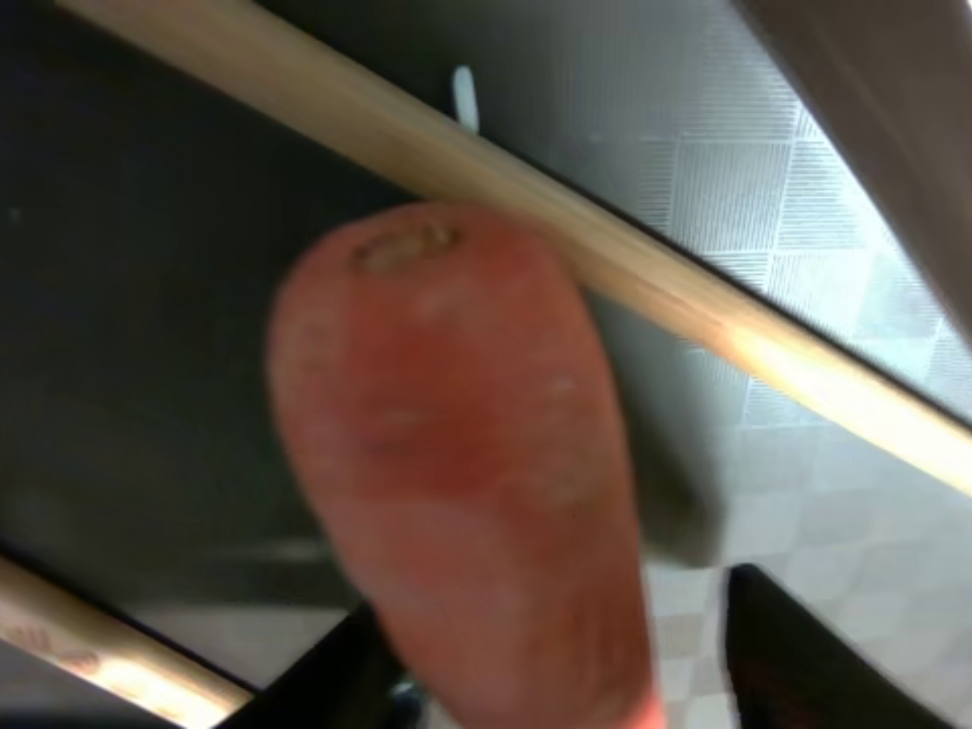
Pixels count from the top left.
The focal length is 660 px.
- lateral correction for the wooden chopstick at (776, 365): right
- tool-frame up/down offset to the wooden chopstick at (776, 365): up by 36 mm
- the wooden chopstick at (776, 365) distance from lens: 83 mm
